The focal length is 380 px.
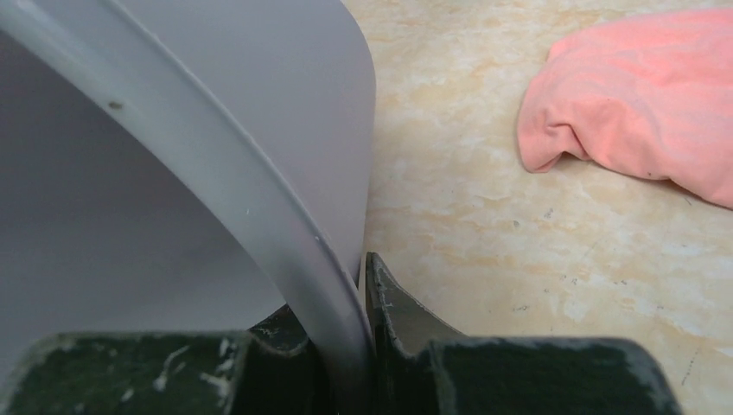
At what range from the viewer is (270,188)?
6.6 centimetres

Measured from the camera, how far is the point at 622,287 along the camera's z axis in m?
0.23

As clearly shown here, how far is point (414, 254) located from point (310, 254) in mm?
223

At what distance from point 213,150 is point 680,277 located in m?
0.28

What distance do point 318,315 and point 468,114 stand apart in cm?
34.6

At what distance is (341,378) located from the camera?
7.8 cm

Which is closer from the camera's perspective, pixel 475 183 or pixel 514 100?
pixel 475 183

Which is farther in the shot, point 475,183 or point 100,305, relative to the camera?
point 475,183

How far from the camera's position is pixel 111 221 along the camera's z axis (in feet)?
0.57

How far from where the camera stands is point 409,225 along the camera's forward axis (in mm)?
305

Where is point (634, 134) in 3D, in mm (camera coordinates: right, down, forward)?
(197, -56, 272)

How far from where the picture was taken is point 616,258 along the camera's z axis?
0.804 ft

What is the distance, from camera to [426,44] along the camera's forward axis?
0.49 m

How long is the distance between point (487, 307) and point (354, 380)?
0.19 metres

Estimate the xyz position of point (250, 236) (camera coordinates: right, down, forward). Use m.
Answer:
(-0.020, 0.005, 0.065)

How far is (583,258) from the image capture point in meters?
0.25

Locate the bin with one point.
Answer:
(130, 173)
